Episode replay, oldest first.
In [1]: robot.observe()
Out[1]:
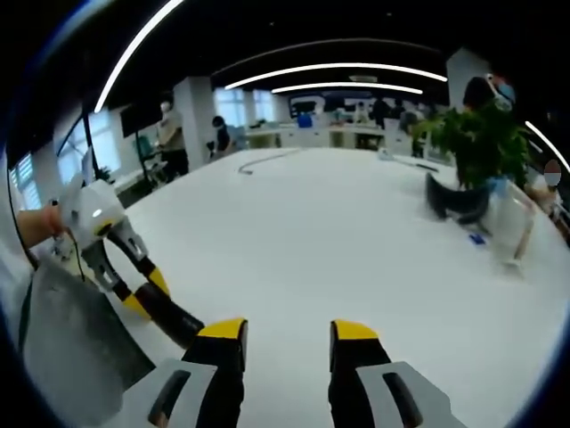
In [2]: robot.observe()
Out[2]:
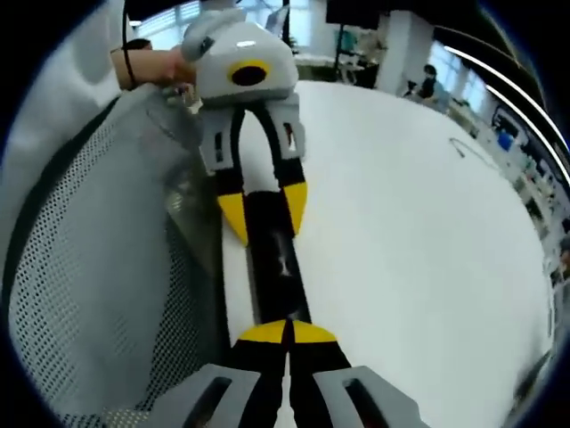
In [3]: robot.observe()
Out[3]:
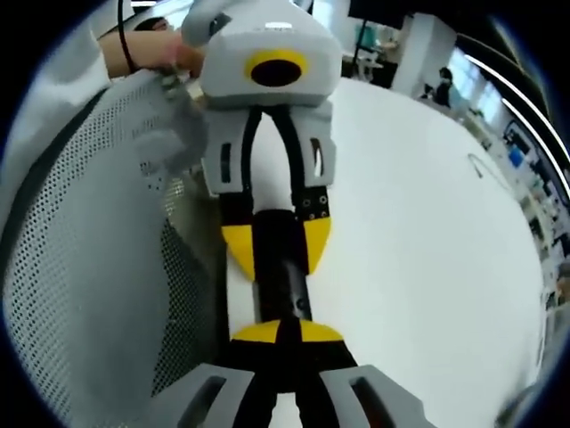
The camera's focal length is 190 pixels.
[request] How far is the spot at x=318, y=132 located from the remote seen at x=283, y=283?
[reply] 11.0 cm or so.
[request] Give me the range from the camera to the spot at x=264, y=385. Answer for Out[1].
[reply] The depth is 13.3 cm.
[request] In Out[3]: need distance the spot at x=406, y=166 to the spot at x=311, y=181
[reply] Looks like 22.6 cm.
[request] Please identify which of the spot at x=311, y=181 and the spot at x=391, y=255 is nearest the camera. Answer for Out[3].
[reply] The spot at x=311, y=181 is closer to the camera.
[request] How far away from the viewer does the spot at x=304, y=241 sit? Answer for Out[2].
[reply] I'd say 17.7 cm.
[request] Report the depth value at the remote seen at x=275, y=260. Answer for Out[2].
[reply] That's 14.7 cm.
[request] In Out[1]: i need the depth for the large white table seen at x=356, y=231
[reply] About 31.9 cm.
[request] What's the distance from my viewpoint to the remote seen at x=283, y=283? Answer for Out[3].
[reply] It's 13.5 cm away.
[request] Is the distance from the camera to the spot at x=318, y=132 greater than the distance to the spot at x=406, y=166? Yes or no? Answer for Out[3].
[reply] No
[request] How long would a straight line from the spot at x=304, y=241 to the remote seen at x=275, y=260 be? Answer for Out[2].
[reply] Close to 4.1 cm.
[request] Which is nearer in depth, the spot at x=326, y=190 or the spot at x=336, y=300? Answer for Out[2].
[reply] The spot at x=336, y=300 is in front.
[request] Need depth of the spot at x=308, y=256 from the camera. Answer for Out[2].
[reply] Depth: 16.8 cm.
